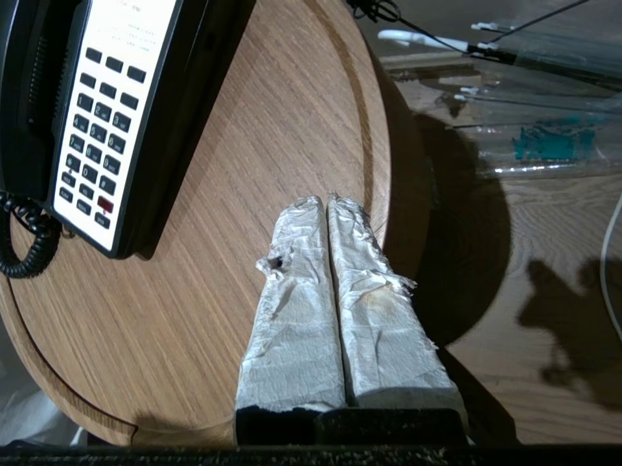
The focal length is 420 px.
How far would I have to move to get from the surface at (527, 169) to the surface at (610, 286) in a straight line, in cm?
23 cm.

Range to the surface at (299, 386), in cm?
8 cm.

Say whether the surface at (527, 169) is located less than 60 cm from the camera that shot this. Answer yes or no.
No.

